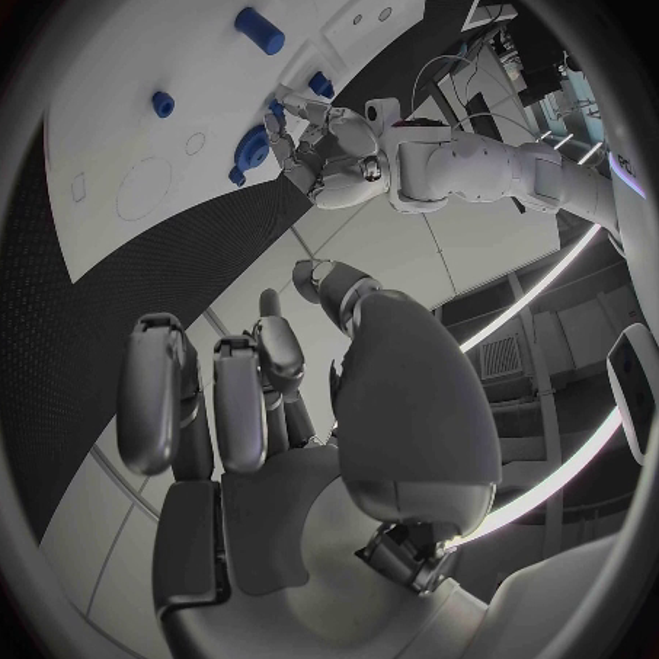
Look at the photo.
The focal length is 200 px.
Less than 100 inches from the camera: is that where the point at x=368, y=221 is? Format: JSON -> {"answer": true}
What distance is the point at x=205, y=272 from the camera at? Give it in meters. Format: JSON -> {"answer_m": 0.463}
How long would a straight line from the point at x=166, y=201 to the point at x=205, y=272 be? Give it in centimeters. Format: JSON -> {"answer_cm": 34.7}
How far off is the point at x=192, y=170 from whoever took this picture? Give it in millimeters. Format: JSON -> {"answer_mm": 158}
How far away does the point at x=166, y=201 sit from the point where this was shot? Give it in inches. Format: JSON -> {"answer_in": 6.1}
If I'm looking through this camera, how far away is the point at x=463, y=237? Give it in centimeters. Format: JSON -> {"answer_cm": 121.8}
